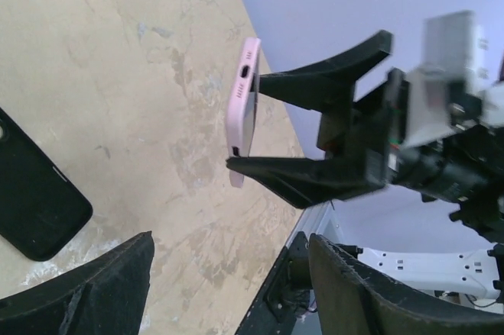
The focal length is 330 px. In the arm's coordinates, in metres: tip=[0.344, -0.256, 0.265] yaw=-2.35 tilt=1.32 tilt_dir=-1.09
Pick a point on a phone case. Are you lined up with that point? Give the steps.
Phone case: pixel (1, 175)
Where the gripper would land if lowered vertically: (22, 267)
Offset right in the image ≈ -0.035 m
Offset up in the image ≈ 0.077 m
Image right, in the arm's axes = (cos(yaw), sin(yaw)) = (cos(-2.35), sin(-2.35)) = (-0.703, -0.711)
Image up, in the arm's axes = (-sin(yaw), cos(yaw)) = (0.711, -0.703)
Move = offset right × image right + offset up × image up = -0.035 × (-0.703, -0.711) + 0.077 × (0.711, -0.703) = (0.079, -0.029) m
Target = tip + move = (0.344, -0.256) + (0.079, -0.029) = (0.423, -0.285) m
Distance to move = √(0.079² + (-0.029)²) = 0.084 m
Lined up (within 0.02 m)? 0.084 ≥ 0.02, so no
